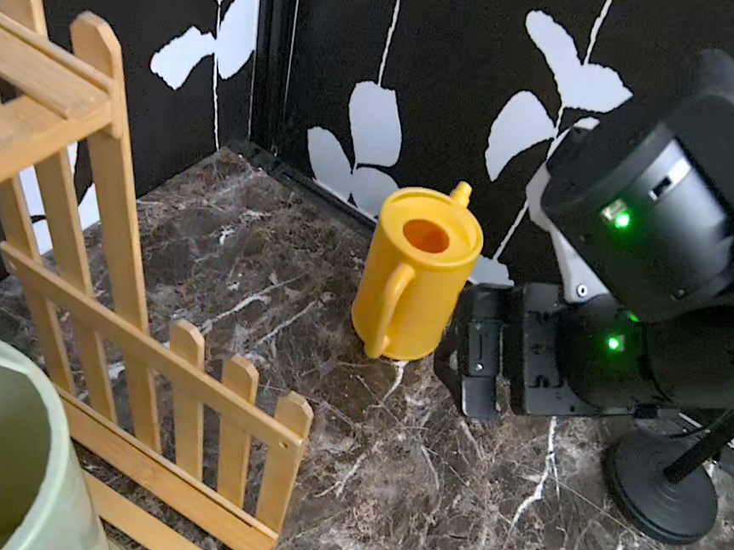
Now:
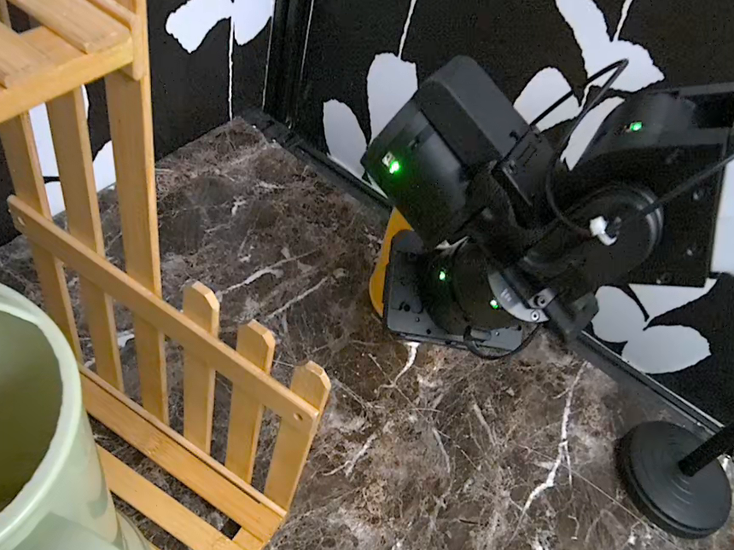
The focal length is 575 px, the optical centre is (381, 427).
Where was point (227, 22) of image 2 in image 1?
[211, 58]
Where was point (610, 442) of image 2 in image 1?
[597, 453]
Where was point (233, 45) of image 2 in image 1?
[217, 80]
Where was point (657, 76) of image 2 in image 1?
[626, 96]
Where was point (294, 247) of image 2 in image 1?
[282, 273]
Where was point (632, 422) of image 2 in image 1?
[617, 432]
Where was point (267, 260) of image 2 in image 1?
[255, 287]
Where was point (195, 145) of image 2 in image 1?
[183, 177]
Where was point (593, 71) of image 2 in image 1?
[566, 93]
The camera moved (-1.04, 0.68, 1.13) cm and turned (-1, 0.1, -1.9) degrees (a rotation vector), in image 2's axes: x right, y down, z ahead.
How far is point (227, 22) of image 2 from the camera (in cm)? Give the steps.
Same point in image 1: (211, 58)
Lens distortion: small, but non-square pixels can throw off triangulation
Depth ~ 59.3 cm
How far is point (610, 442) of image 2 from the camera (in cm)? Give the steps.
Same point in image 1: (597, 453)
Lens distortion: small
Without the rotation = (597, 453) rotated by (1, -0.1, 1.9) degrees = (595, 450)
Parallax in x = 595 - 610 = -15 px
Pixels from centre = 595 - 381 = 214 px
Depth = (focal length * move right - pixels from centre * move ahead) / parallax = (575 * (-1.04) - 214 * 1.13) / (-15) = (-598 - 241.82) / (-15) = -839.82 / (-15) = 56.0 cm
